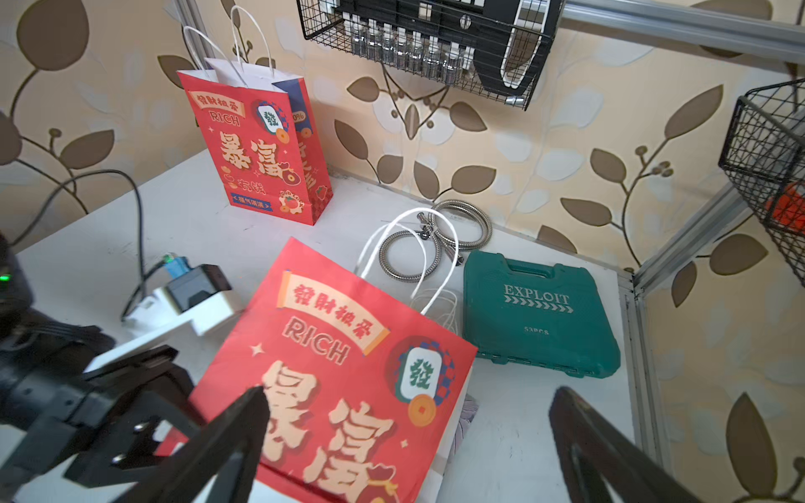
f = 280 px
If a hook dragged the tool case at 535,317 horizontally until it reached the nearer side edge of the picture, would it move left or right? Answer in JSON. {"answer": "right"}
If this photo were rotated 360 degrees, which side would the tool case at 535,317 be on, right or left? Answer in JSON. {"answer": "right"}
